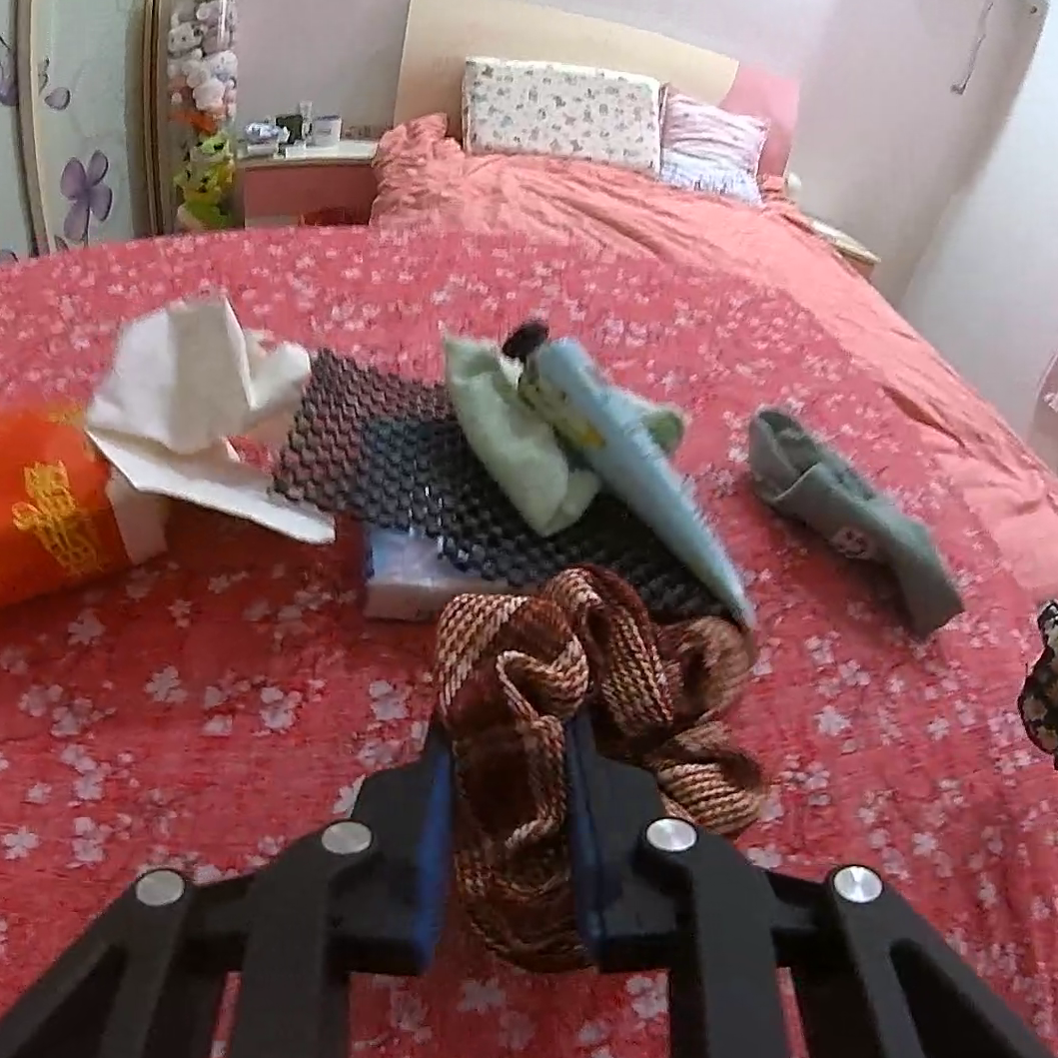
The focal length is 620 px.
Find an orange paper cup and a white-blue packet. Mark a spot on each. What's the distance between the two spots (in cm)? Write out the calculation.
Orange paper cup: at (15, 513), depth ≈ 12.7 cm
White-blue packet: at (405, 577), depth ≈ 15.7 cm
Difference in the image plane ≈ 10.9 cm
Depth difference = 15.7 − 12.7 = 3.0 cm
Total distance = √(difference in the image plane² + depth difference²) = √(10.9² + 3.0²) = 11.3 cm
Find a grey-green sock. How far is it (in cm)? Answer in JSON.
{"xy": [844, 513], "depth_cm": 20.5}
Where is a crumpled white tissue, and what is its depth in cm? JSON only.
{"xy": [195, 413], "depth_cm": 14.6}
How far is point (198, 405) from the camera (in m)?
0.146
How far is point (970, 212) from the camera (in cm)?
187.7
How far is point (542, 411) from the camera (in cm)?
17.7
